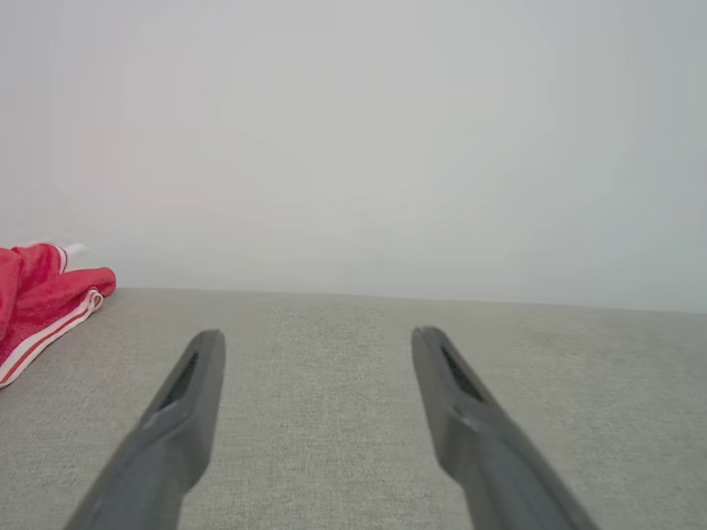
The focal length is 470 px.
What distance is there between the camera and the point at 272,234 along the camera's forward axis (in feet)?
1.989

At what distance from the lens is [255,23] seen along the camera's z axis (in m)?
0.510

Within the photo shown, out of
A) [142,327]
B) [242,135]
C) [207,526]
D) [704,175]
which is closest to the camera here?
[207,526]

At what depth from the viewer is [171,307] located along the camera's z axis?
0.438 m

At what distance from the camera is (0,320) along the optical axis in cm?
31.3

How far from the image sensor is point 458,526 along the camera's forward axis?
0.804 feet

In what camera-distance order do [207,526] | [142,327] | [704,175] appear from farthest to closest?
1. [704,175]
2. [142,327]
3. [207,526]

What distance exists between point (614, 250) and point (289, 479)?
62.6cm

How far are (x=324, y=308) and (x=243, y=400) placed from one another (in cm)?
14.4

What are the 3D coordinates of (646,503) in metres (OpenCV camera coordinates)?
(0.164, 0.134, 0.268)

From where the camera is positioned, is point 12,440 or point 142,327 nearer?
point 12,440

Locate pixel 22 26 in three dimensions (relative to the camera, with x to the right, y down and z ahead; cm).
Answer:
(-35.3, -25.6, 46.9)

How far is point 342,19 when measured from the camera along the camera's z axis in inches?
20.65

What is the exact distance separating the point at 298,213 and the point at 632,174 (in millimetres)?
461

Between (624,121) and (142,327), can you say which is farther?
(624,121)

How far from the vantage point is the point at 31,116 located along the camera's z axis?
504 mm

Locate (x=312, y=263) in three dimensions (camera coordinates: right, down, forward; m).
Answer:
(-0.057, -0.002, 0.631)

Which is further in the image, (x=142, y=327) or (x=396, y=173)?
(x=396, y=173)

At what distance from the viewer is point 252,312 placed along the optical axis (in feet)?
1.417

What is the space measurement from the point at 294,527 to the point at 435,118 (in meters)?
0.489

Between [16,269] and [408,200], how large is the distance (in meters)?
0.442

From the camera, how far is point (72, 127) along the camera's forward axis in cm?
51.7

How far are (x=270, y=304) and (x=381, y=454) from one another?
8.19 inches
